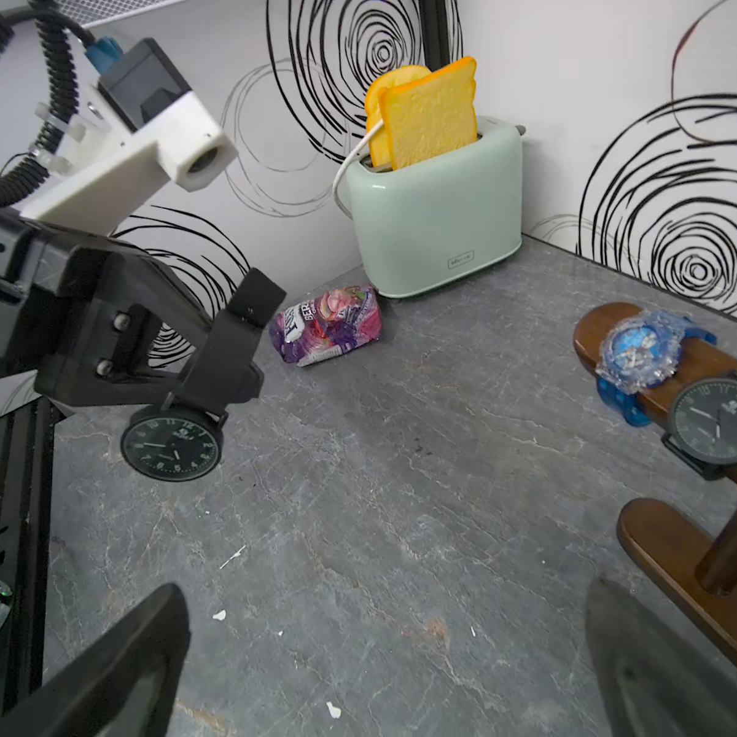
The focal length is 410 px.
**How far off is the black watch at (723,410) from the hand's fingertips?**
190 millimetres

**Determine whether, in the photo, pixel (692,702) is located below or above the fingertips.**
below

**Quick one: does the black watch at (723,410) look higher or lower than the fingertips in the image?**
higher

